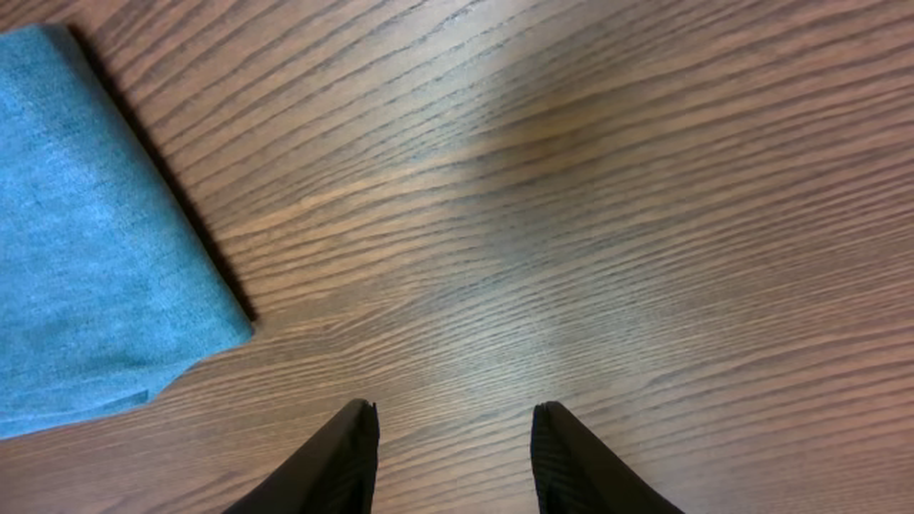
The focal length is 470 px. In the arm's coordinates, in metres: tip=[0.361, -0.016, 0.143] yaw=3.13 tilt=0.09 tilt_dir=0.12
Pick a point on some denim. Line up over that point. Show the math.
Denim: at (119, 304)
Where the gripper would land: (481, 197)
Error right in the picture ≈ -0.210 m
Error up in the picture ≈ -0.069 m
Picture right, in the arm's axes = (cos(yaw), sin(yaw)) = (cos(3.13), sin(3.13)) = (-1.000, 0.012)
Picture up, in the arm's axes = (-sin(yaw), cos(yaw)) = (-0.012, -1.000)
Move = error right * picture right + error up * picture up = -0.210 * (-1.000, 0.012) + (-0.069) * (-0.012, -1.000) = (0.211, 0.066) m
Target = tip + move = (0.361, -0.016) + (0.211, 0.066) = (0.572, 0.050) m
Length of the move = sqrt(0.211^2 + 0.066^2) = 0.221 m
Lined up before the move (within 0.02 m)? 0.221 >= 0.02, so no
